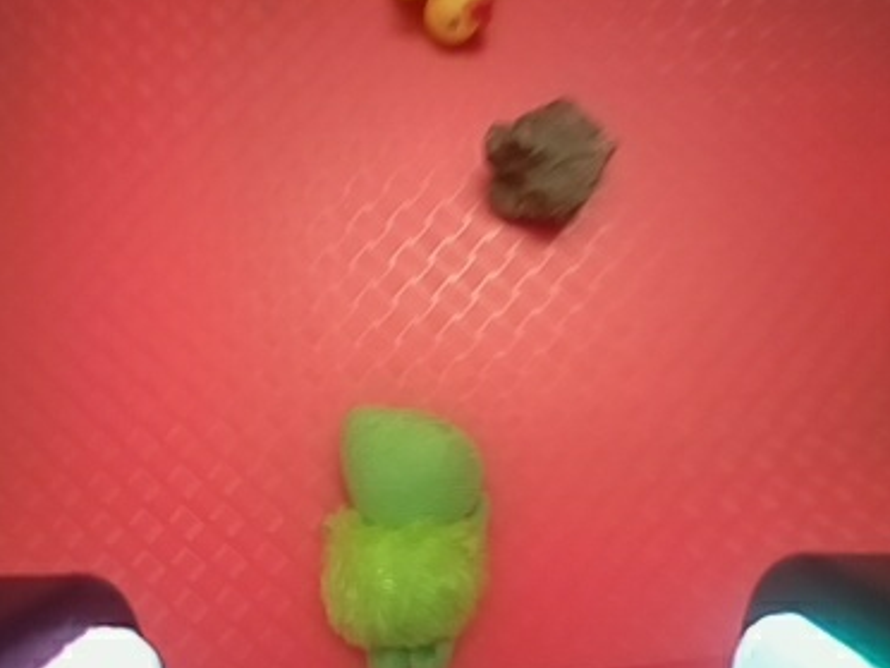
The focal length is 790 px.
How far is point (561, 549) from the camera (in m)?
0.225
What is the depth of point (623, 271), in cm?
23.7
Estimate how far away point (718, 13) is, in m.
0.248
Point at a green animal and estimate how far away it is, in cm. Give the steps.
Pixel: (403, 571)
Edges: (327, 546), (484, 558)
Apparent size = √((484 − 327)² + (558 − 546)²) = 157 px
Physical size ≈ 4.0 cm
Depth = focal length × physical size / apparent size = 790 × 4.0 / 157 = 20.1 cm
